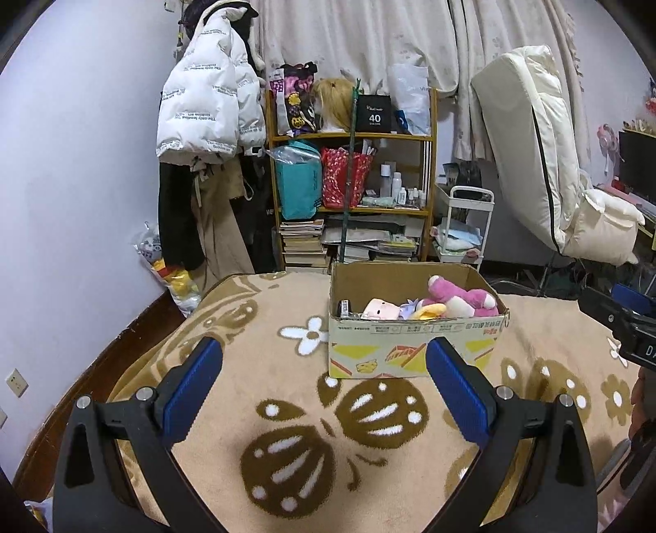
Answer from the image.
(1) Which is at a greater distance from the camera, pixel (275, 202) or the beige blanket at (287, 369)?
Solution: pixel (275, 202)
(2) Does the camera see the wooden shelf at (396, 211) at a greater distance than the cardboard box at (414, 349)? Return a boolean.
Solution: true
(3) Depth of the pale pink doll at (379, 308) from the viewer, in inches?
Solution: 14.8 in
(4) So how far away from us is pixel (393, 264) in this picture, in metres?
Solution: 0.401 m
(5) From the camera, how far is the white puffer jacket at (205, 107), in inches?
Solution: 24.5 in
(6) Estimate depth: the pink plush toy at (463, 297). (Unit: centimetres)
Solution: 29.8 cm
